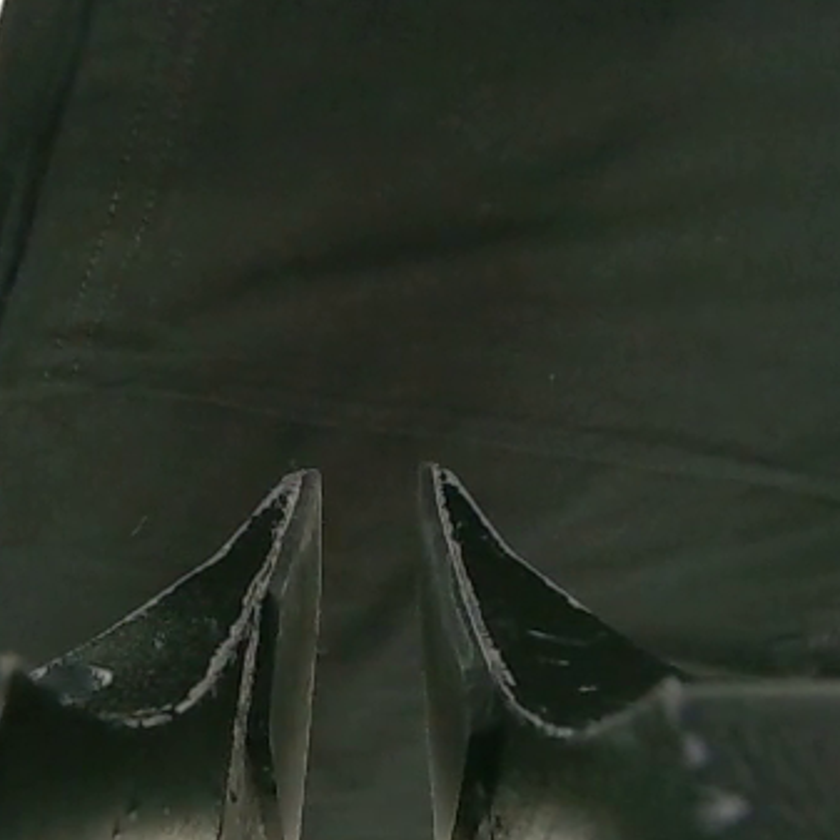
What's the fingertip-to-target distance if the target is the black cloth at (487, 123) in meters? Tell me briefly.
I'd put it at 0.097 m.
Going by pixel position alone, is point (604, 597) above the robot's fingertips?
No.
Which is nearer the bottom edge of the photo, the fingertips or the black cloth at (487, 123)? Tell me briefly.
The fingertips are nearer the bottom of the photo than the black cloth at (487, 123).
